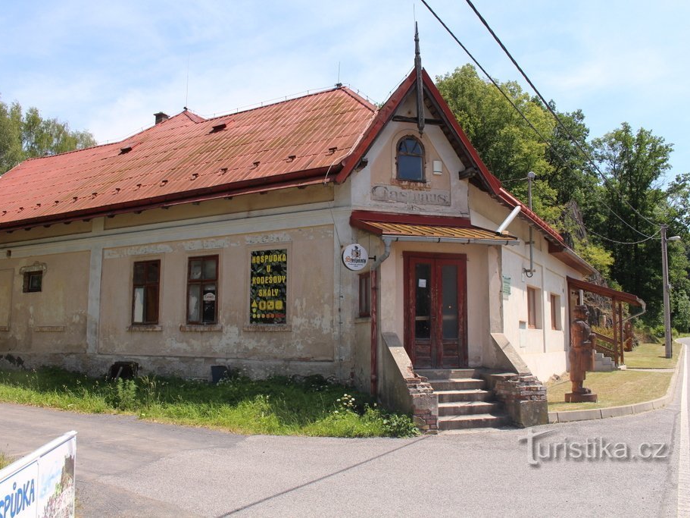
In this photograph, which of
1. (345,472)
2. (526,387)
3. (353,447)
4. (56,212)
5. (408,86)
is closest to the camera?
(345,472)

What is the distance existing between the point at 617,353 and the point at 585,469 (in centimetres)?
1859

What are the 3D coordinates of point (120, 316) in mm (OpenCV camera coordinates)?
(-5710, 1465, 15448)

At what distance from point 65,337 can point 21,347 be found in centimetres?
193

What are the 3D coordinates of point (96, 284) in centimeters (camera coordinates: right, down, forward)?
(-654, 68, 1597)

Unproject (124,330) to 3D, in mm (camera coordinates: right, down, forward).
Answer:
(-5565, 1797, 15315)

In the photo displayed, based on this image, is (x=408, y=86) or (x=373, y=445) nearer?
(x=373, y=445)

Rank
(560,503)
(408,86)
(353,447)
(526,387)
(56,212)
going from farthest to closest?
1. (56,212)
2. (408,86)
3. (526,387)
4. (353,447)
5. (560,503)

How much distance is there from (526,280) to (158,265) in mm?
9900

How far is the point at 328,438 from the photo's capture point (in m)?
9.47

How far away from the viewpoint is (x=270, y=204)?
1335 centimetres

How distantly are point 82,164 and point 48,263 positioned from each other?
5284 mm

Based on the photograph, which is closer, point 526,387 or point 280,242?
point 526,387

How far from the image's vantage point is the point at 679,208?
164ft

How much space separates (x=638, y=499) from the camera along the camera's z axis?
6.20m

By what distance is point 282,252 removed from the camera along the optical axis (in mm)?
13174

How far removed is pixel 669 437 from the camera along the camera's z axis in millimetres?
9514

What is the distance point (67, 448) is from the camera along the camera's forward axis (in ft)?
14.5

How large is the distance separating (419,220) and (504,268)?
3157mm

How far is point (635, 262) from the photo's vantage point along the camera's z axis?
164 feet

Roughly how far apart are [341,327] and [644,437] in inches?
224

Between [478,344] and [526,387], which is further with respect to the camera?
[478,344]

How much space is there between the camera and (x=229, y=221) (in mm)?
13880
